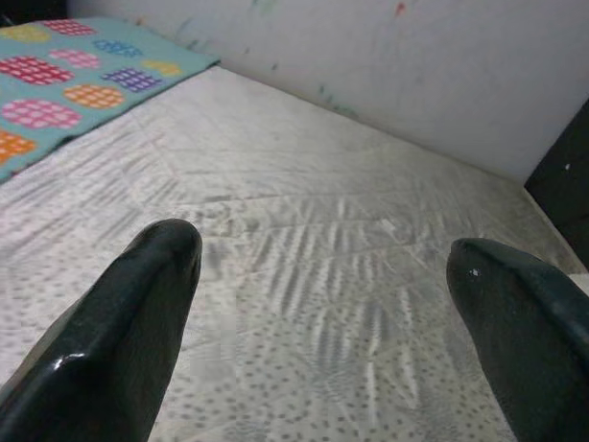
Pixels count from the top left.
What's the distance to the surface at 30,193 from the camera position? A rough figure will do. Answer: 59 cm.
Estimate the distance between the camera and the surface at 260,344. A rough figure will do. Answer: 50 cm.
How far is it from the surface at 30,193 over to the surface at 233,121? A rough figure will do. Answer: 55 cm.
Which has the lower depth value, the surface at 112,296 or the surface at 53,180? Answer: The surface at 112,296.
